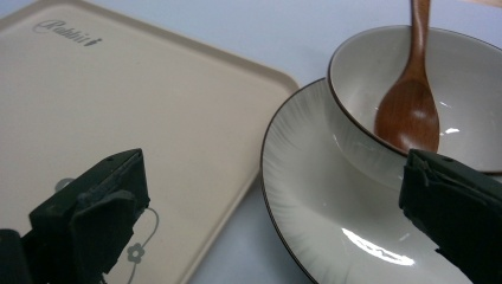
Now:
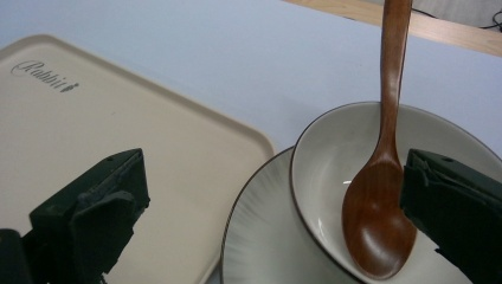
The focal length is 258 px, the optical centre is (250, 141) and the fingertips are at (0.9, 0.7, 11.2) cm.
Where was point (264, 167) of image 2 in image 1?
[291, 98]
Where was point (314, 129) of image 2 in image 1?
[343, 53]
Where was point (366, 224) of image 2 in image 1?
[402, 131]
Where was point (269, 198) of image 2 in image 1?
[299, 127]
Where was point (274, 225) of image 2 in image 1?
[305, 150]
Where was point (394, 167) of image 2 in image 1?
[423, 84]
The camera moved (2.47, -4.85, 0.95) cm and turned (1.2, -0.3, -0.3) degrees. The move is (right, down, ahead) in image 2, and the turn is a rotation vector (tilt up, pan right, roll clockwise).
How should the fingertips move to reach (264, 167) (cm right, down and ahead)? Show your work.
Same point in image 1: (291, 98)
Lens distortion: small
Corrected for the turn = (291, 98) rotated by (-1.2, 0.3, 0.3) degrees = (292, 104)
Disparity in y = 104 - 167 = -63 px
Pixels from centre = 104 - 141 = -37 px
Depth = (focal length * move down - pixels from centre * move ahead) / disparity = (258 * (-4.85) - (-37) * 0.95) / (-63) = (-1251.3 - (-35.15)) / (-63) = -1216.15 / (-63) = 19.3 cm
Right of the camera = (x - centre x) * depth / focal length = (264 - 250) * 19.3 / 258 = 1.0 cm
Down from the camera = (y - centre y) * depth / focal length = (167 - 141) * 19.3 / 258 = 1.9 cm
Offset = (right, down, depth) - fingertips = (1.0, 1.9, 19.3) - (0.9, 0.7, 11.2) = (0.1, 1.2, 8.1) cm
Is that point where the fingertips would close? no
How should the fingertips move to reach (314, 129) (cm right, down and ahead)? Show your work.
Same point in image 1: (343, 53)
Lens distortion: small
Corrected for the turn = (343, 53) rotated by (-1.2, 0.3, 0.3) degrees = (344, 59)
Disparity in y = 59 - 129 = -70 px
Pixels from centre = 59 - 141 = -82 px
Depth = (focal length * move down - pixels from centre * move ahead) / disparity = (258 * (-4.85) - (-82) * 0.95) / (-70) = (-1251.3 - (-77.9)) / (-70) = -1173.4 / (-70) = 16.8 cm
Right of the camera = (x - centre x) * depth / focal length = (314 - 250) * 16.8 / 258 = 4.2 cm
Down from the camera = (y - centre y) * depth / focal length = (129 - 141) * 16.8 / 258 = -0.8 cm
Offset = (right, down, depth) - fingertips = (4.2, -0.8, 16.8) - (0.9, 0.7, 11.2) = (3.3, -1.5, 5.6) cm
Is that point where the fingertips would close? no
